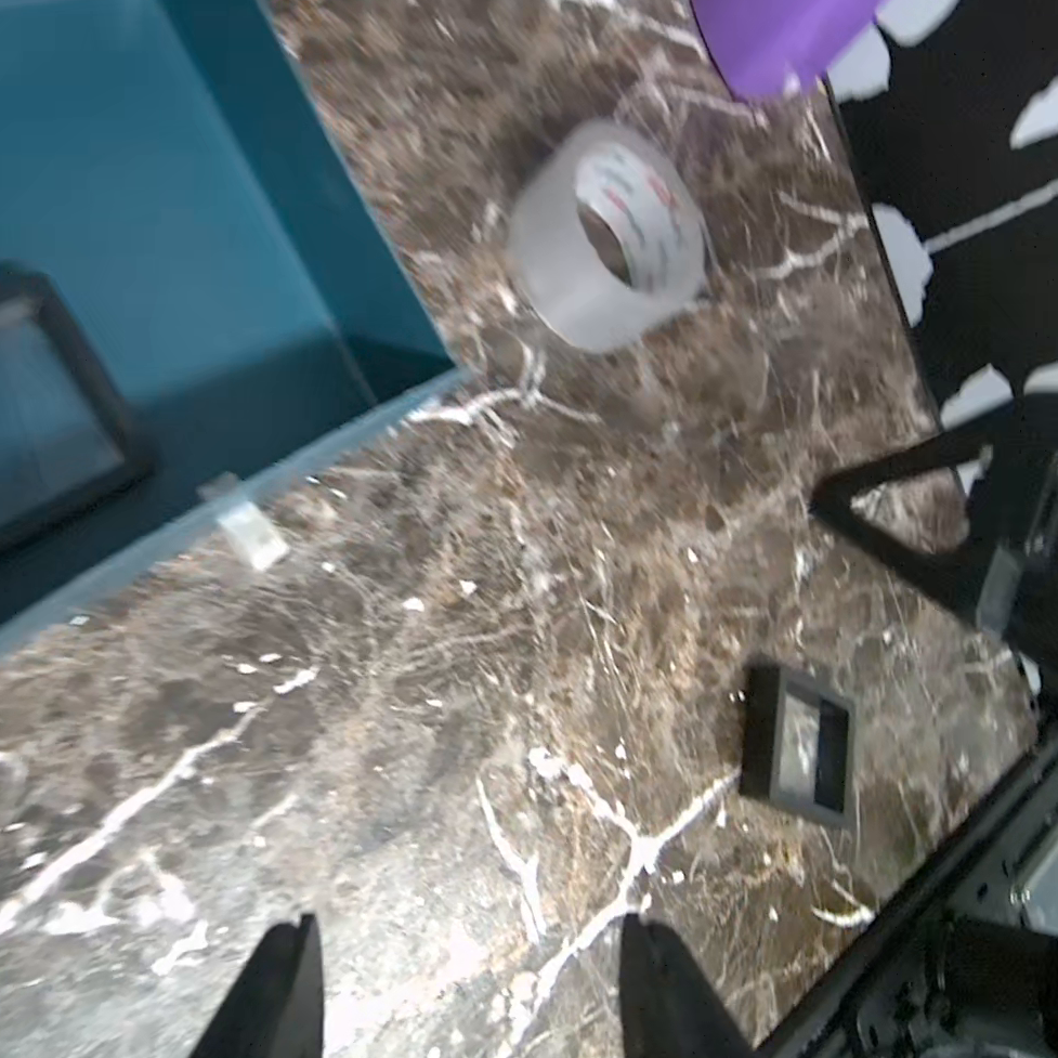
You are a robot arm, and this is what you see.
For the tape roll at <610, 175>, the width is 10.6 cm.
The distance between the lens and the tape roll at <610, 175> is 39.8 cm.
